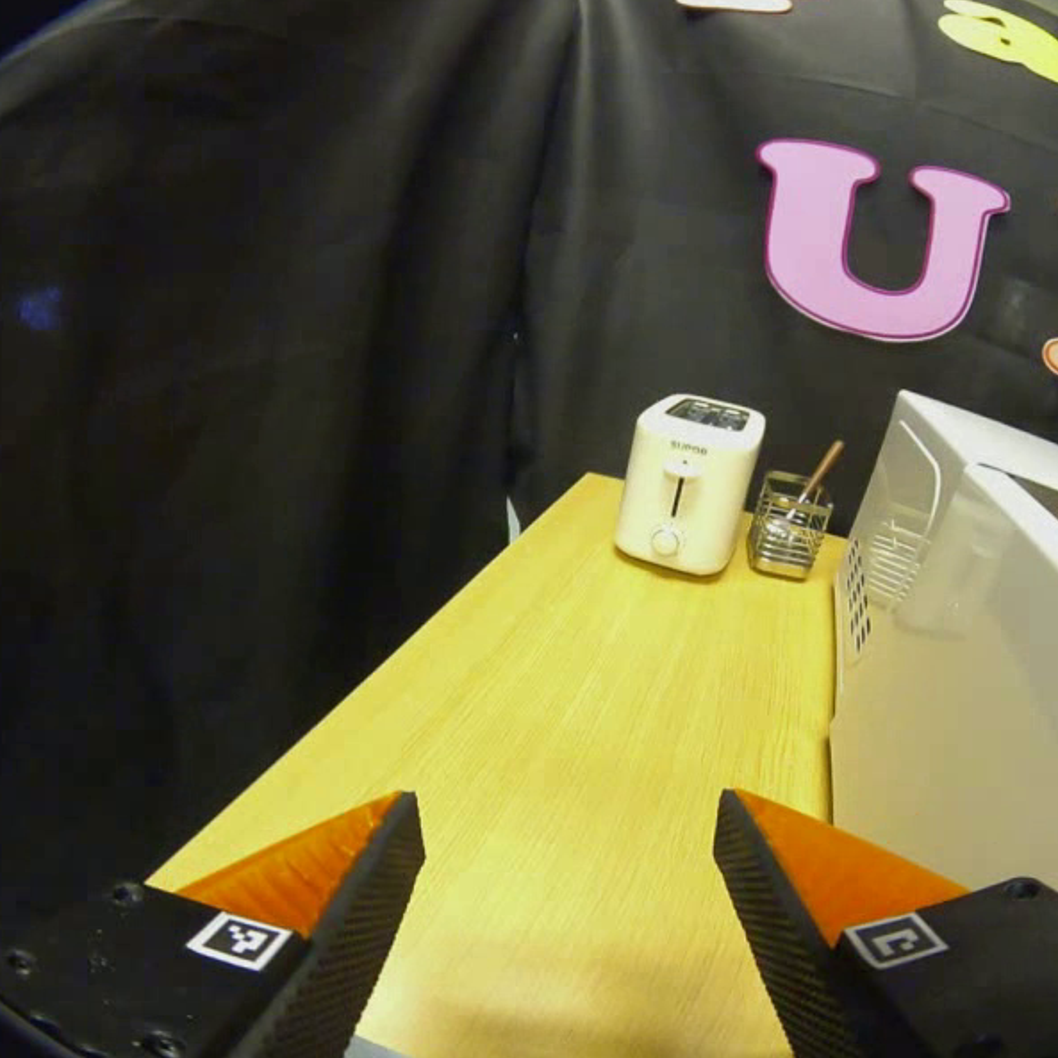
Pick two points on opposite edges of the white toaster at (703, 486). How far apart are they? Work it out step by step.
True span ≈ 11.9 cm
Opposite edges: (628, 469), (746, 497)
Span in the image = √((746 − 628)² + (497 − 469)²) = 121 px
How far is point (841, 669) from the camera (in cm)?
41.9
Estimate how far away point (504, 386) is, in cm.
75.9
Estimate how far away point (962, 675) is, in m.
0.21
